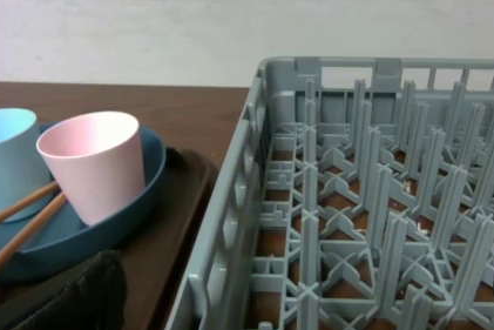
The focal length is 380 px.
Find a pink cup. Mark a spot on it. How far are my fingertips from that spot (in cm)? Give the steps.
Where the fingertips would meet: pixel (300, 282), depth: about 9.5 cm
Pink cup: pixel (97, 134), depth: about 33.4 cm
Forward = object depth - fingertip depth = 33.4 - 9.5 = 23.9 cm
Right of the fingertips: about -17.9 cm
Down from the fingertips: about -4.2 cm
Straight-line distance = sqrt(forward^2 + right^2 + down^2) = sqrt(23.9^2 + (-17.9)^2 + (-4.2)^2) = 30.2 cm
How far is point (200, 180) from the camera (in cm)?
39.2
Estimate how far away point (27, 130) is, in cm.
31.3
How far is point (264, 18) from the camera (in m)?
0.557
